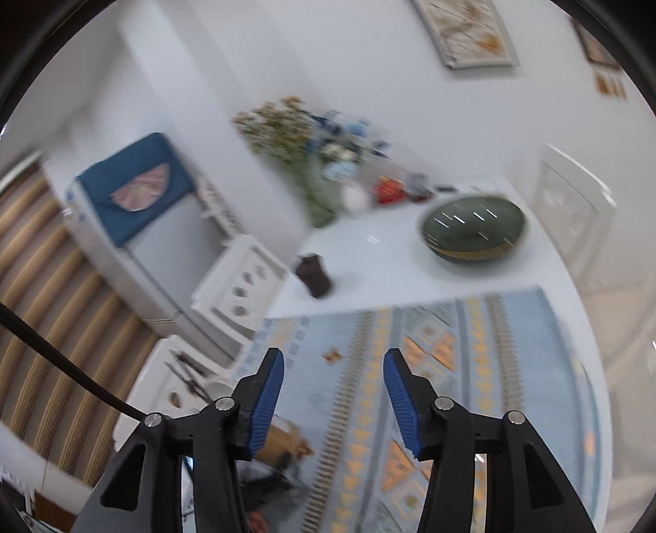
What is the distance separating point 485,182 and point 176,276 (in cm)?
135.0

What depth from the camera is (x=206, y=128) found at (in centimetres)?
68.6

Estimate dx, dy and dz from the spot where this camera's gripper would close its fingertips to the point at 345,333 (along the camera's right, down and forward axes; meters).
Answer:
(0.034, 0.056, 0.410)

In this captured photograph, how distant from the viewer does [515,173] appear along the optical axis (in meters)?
0.684

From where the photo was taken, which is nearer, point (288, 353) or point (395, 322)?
point (395, 322)

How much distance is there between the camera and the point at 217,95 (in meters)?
0.598

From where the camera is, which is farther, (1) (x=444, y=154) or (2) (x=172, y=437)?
(1) (x=444, y=154)

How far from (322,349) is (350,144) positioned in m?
0.674

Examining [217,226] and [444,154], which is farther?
[217,226]

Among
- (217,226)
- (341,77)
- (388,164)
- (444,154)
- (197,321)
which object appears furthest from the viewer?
(217,226)

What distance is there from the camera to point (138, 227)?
0.834 metres

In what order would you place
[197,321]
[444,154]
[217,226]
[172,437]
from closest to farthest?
[172,437] < [444,154] < [197,321] < [217,226]

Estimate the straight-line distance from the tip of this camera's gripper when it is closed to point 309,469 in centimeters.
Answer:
33.6

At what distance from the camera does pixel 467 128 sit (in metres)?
0.642

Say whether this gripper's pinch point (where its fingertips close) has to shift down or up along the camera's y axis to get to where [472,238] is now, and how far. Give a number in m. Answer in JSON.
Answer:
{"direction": "up", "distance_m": 0.168}

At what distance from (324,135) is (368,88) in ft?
0.794

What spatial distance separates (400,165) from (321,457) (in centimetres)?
91.8

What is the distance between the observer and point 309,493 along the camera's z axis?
1.007 ft

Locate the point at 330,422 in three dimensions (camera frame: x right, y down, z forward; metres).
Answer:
(0.001, 0.227, 0.395)

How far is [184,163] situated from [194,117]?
0.446m

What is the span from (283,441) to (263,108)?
2.815 feet

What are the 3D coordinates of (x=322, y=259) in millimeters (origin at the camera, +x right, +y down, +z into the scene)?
(-22, -99, 807)

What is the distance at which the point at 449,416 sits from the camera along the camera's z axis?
0.228 ft

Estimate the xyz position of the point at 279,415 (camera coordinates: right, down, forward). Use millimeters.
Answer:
(-98, 243, 446)

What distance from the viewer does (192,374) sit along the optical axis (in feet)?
1.943

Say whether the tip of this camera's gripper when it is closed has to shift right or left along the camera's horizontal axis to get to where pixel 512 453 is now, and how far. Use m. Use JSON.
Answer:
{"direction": "right", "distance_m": 0.054}

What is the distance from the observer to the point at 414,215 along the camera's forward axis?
770 mm
